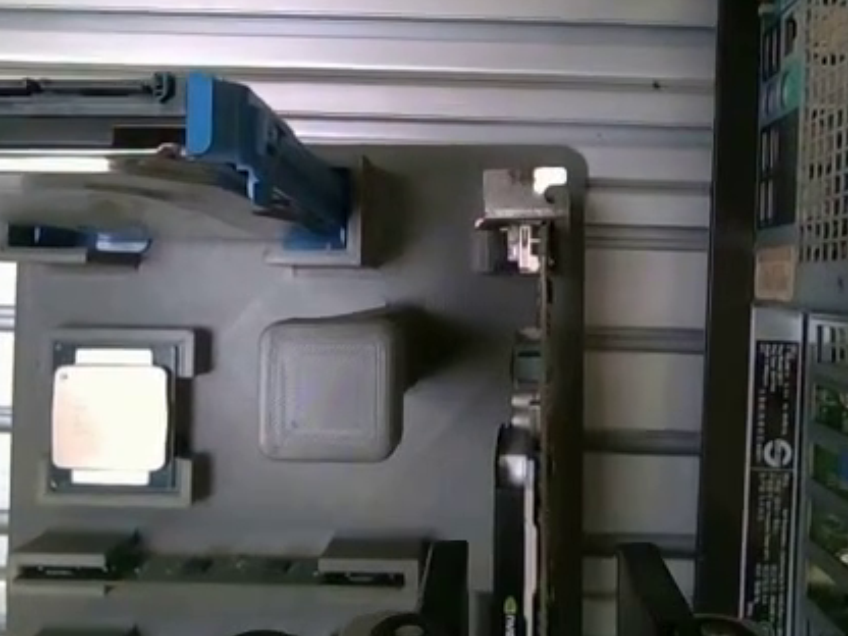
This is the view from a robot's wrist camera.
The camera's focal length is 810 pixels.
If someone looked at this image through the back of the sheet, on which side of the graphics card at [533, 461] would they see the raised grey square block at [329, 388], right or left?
right
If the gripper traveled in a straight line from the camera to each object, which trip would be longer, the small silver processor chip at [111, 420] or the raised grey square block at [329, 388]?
the small silver processor chip
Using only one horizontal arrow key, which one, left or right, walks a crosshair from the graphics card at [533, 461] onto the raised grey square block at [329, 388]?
left
